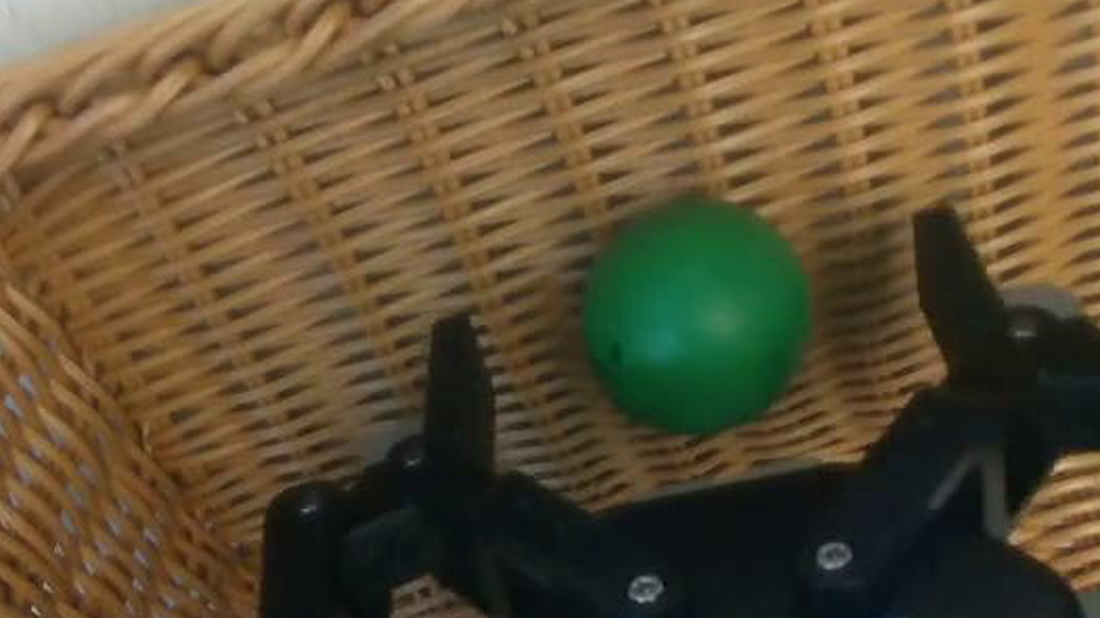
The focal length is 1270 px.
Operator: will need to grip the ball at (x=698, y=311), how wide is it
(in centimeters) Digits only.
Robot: 4.3
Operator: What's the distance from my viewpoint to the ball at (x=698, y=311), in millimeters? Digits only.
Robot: 236
